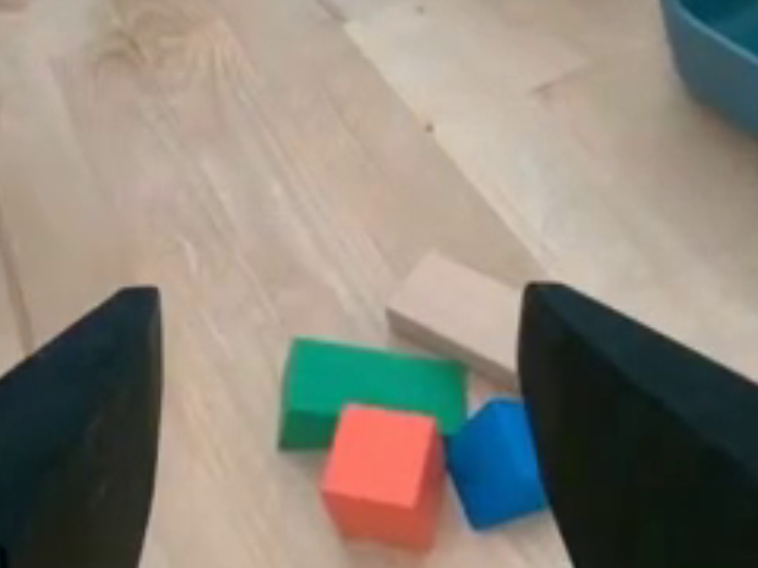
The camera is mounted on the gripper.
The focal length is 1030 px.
<question>I'd like to know the width of the red-orange cube at [383, 465]. Answer in centimeters. Tell me briefly.</question>
<answer>Around 3.3 cm, I'd say.</answer>
<question>From where this photo was taken, how far away is the green block at [336, 370] in centimeters? Tell me briefly.</question>
<answer>Maybe 34.3 cm.</answer>
